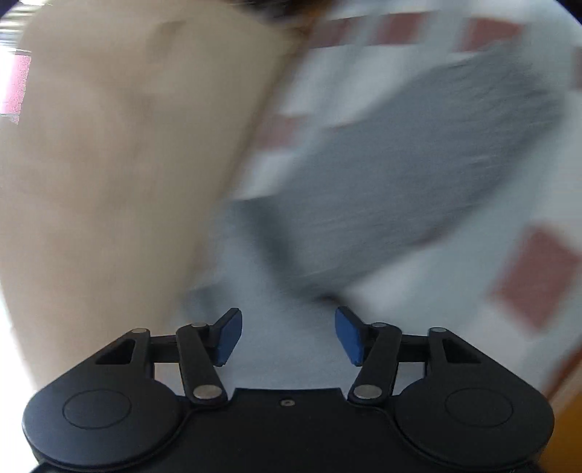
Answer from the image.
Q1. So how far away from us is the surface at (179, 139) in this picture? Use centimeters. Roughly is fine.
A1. About 45 cm.

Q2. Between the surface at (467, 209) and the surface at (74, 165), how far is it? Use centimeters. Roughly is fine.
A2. About 55 cm.

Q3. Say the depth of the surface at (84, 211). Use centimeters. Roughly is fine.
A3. About 40 cm.

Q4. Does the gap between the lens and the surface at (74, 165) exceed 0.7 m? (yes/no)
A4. No.

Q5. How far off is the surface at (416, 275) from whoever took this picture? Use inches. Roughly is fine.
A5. About 8 in.

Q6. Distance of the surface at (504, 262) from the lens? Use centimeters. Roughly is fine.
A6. About 14 cm.

